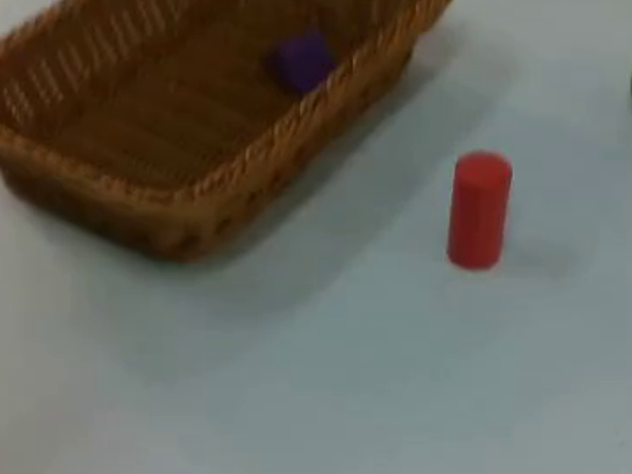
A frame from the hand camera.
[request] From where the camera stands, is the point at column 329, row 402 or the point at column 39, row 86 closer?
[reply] point at column 329, row 402
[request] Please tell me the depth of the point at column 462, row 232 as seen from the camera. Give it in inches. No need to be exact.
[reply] 22
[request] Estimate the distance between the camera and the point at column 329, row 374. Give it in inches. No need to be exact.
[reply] 21
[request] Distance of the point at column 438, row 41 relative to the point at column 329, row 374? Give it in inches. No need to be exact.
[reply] 12
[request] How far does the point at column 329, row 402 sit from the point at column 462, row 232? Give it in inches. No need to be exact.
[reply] 5
